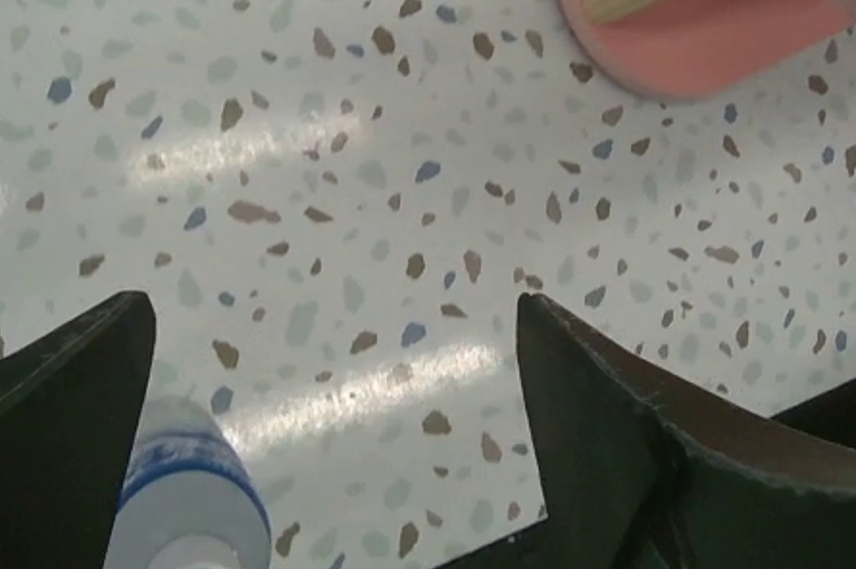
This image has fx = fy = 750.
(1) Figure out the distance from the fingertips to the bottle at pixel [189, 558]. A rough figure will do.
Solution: About 123 millimetres.
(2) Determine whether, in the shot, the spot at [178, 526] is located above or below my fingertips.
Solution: Below.
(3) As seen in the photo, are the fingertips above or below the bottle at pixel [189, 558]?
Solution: Above.
